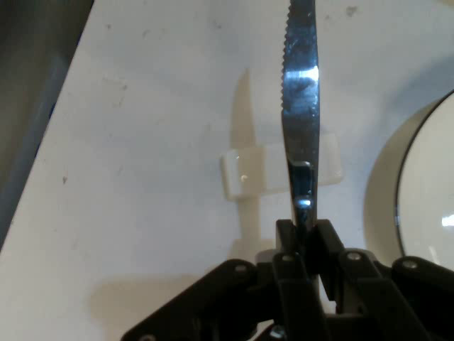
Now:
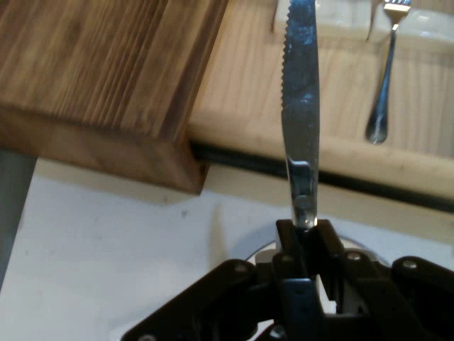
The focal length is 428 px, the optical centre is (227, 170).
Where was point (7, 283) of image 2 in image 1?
[81, 68]
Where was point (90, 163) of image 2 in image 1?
out of view
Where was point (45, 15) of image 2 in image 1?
out of view
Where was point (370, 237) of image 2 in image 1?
out of view
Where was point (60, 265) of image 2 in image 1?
[158, 56]
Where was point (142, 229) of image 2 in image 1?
[280, 26]
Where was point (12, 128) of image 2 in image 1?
out of view
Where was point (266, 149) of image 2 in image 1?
out of view
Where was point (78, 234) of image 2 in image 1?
[186, 18]
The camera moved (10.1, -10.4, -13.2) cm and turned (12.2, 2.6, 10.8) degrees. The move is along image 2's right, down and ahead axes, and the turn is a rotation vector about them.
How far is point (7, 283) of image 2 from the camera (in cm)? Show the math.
Match in image 1: (81, 68)
Lens distortion: small
Corrected for the turn = (81, 68) rotated by (-12.2, -2.6, -10.8) degrees = (54, 190)
Parallax in y = 190 - 283 = -93 px
Pixels from centre = 190 - 170 = 20 px
Depth = (focal length * move down - pixels from centre * move ahead) / parallax = (428 * (-10.4) - 20 * (-13.2)) / (-93) = (-4451.2 - (-264)) / (-93) = -4187.2 / (-93) = 45.0 cm
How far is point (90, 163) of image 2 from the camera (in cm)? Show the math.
Match in image 1: out of view, so can't triangulate
Depth by eye ~ 47.1 cm
